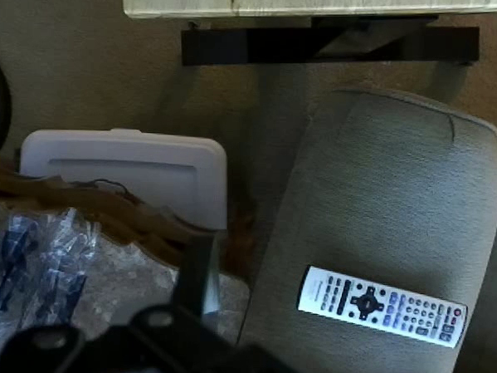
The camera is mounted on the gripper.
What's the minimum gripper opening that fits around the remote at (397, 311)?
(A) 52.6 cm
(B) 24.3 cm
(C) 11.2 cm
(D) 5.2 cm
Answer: D
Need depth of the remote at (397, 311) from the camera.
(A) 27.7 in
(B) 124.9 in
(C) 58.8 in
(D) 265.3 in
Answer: A
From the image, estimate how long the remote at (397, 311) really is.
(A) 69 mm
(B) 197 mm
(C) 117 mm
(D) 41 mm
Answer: B
